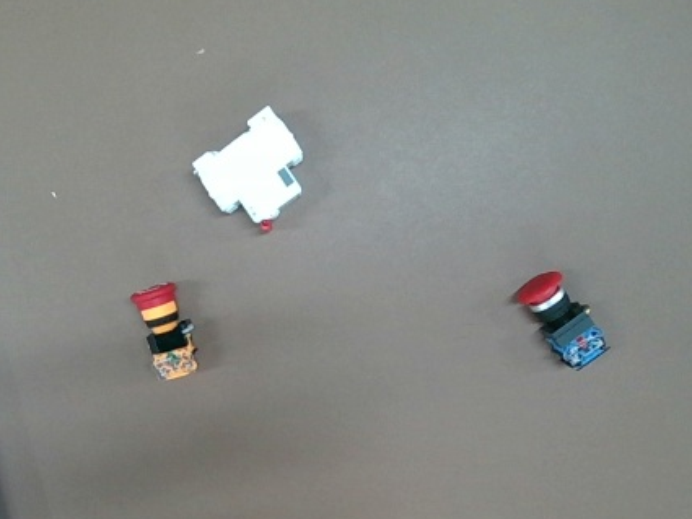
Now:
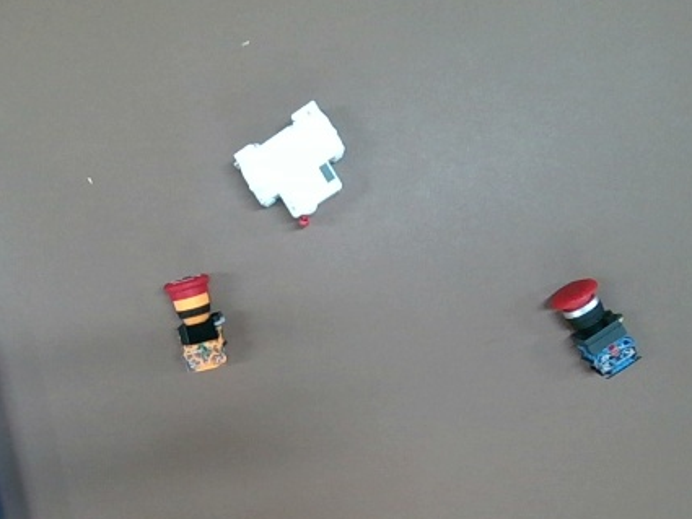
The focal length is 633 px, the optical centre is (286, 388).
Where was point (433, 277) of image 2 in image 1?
[399, 276]
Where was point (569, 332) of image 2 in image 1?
[537, 326]
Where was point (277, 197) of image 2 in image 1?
[238, 204]
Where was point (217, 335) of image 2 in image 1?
[186, 343]
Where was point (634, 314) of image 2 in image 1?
[601, 305]
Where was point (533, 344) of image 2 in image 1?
[502, 338]
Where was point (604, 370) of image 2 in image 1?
[574, 362]
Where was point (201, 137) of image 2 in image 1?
[161, 147]
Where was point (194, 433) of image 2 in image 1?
[169, 441]
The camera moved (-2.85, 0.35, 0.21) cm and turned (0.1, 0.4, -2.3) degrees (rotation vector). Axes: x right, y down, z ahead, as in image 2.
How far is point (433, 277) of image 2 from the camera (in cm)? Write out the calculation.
Match in image 1: (399, 276)
Lens distortion: small
Without the rotation = (399, 276) rotated by (-0.1, -0.4, 2.3) degrees = (399, 282)
Shift in x = 399 - 433 = -34 px
Pixels from centre = 399 - 286 = 113 px
Depth = (focal length · move right - pixels from centre · move ahead) / shift = (633 · (-2.85) - 113 · 0.21) / (-34) = (-1804.05 - 23.73) / (-34) = -1827.78 / (-34) = 53.8 cm
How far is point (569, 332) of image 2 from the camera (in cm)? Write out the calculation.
Match in image 1: (537, 326)
Lens distortion: small
Without the rotation = (537, 326) rotated by (-0.1, -0.4, 2.3) degrees = (534, 337)
Shift in x = 534 - 569 = -35 px
Pixels from centre = 534 - 286 = 248 px
Depth = (focal length · move right - pixels from centre · move ahead) / shift = (633 · (-2.85) - 248 · 0.21) / (-35) = (-1804.05 - 52.08) / (-35) = -1856.13 / (-35) = 53.0 cm
